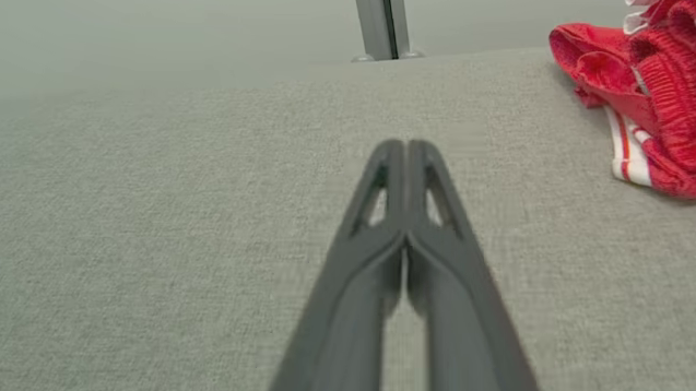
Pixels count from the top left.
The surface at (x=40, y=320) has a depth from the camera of 27 cm.
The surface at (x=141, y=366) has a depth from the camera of 24 cm.
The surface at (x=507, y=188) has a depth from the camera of 28 cm.
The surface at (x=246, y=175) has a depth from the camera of 33 cm.
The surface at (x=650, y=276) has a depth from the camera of 22 cm.
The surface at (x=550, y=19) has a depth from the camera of 67 cm.
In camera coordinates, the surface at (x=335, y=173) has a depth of 32 cm.
